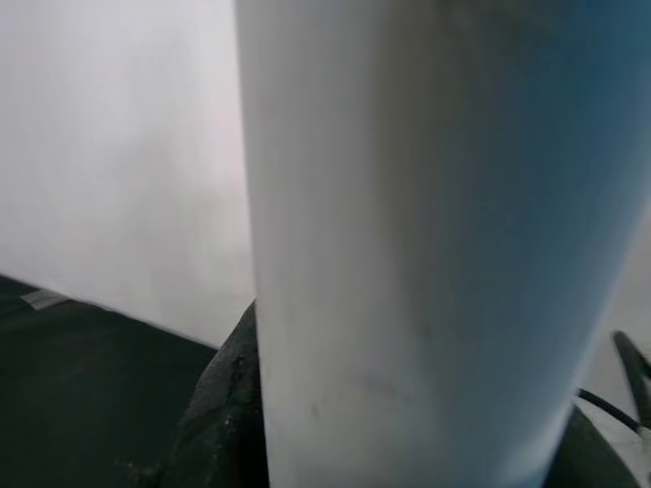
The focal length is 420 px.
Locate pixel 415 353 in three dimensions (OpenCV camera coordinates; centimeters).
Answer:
(1.4, 1.9, 7.1)

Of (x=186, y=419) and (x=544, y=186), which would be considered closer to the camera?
(x=186, y=419)

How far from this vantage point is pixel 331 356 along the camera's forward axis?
0.080 meters

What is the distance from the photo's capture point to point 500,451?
0.068m

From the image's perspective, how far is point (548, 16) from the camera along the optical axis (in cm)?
8.5

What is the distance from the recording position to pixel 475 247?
7.1cm

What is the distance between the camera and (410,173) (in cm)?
7.2

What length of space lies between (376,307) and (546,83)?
0.189 feet

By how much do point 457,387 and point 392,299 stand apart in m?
0.018

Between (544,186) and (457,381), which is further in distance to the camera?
(544,186)

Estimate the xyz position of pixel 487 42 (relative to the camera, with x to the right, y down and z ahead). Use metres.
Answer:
(0.027, -0.035, 0.071)

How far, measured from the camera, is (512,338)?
75mm

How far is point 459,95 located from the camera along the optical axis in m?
0.071

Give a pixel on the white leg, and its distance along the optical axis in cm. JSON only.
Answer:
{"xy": [427, 255], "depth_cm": 7.1}

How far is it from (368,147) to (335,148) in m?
0.013

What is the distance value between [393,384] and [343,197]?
0.036 metres

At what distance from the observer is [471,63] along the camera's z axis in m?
0.070
